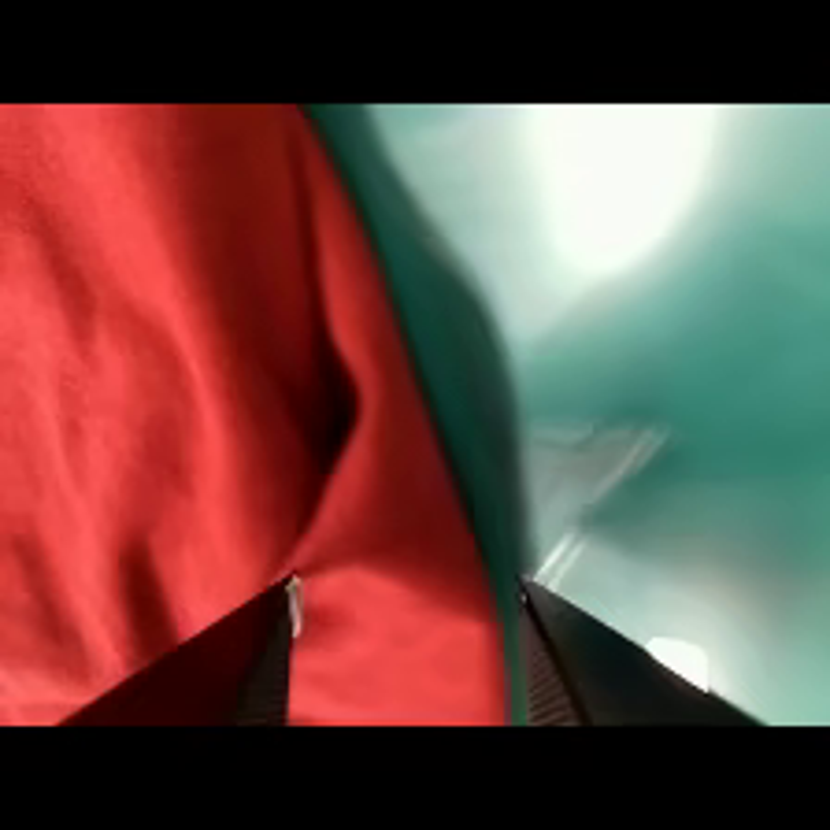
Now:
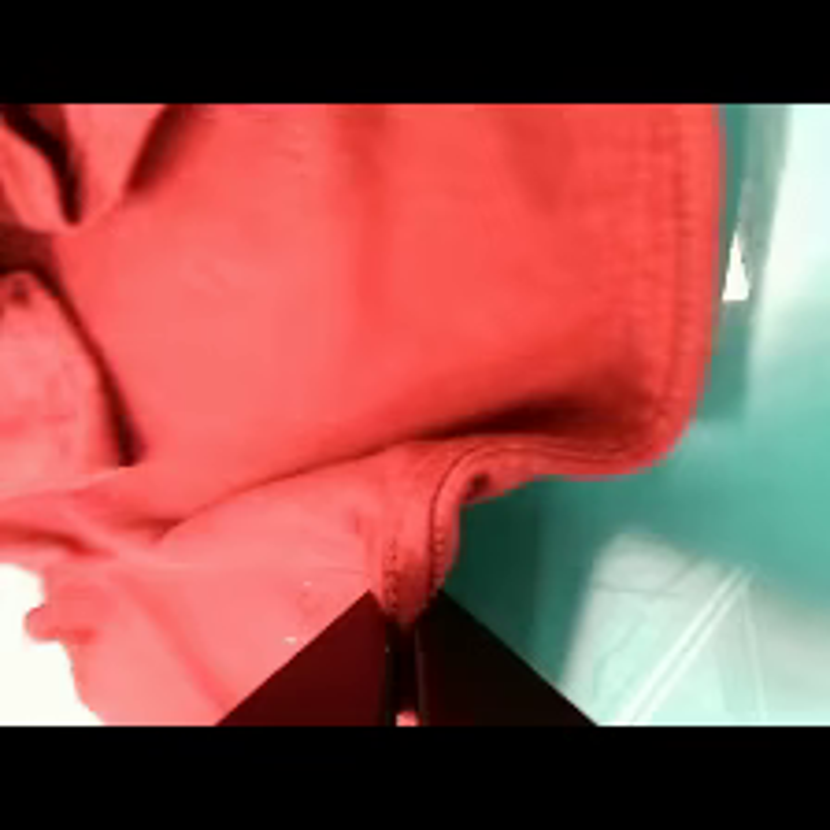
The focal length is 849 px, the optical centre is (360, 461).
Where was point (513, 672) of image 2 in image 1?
on the gripper
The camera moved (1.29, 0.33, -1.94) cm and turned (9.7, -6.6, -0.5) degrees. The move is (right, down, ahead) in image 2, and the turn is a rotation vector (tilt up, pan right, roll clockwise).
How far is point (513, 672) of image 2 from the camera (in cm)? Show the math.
Match in image 1: it moves with the camera, so can't triangulate
Estimated depth ≈ 14.3 cm
